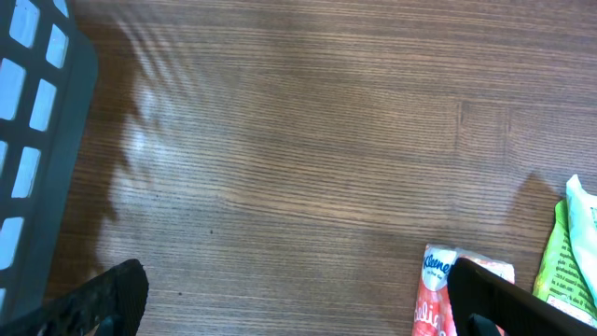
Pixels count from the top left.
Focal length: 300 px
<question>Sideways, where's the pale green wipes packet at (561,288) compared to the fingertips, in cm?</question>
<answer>16.8 cm to the right to line up with the pale green wipes packet at (561,288).</answer>
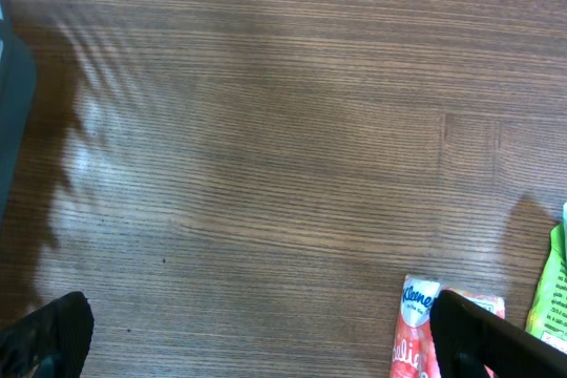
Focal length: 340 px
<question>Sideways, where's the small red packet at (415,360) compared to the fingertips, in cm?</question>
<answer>7.8 cm to the right to line up with the small red packet at (415,360).</answer>
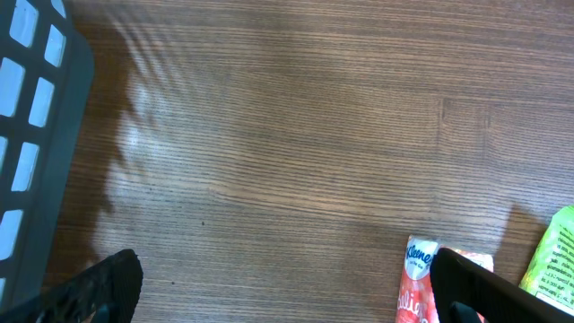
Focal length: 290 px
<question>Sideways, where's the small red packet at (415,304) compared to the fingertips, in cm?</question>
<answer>7.7 cm to the right to line up with the small red packet at (415,304).</answer>
